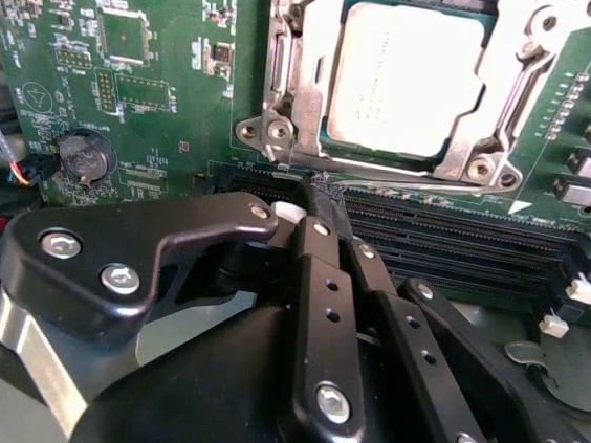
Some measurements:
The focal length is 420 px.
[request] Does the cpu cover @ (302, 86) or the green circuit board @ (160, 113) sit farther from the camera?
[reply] the green circuit board
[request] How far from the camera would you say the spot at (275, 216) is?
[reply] 11.6 centimeters
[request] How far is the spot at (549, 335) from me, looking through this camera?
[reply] 17.9 centimeters
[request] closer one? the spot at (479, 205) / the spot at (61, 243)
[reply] the spot at (61, 243)
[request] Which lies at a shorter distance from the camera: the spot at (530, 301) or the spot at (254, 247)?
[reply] the spot at (254, 247)
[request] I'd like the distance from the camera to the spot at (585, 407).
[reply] 15.6 centimeters
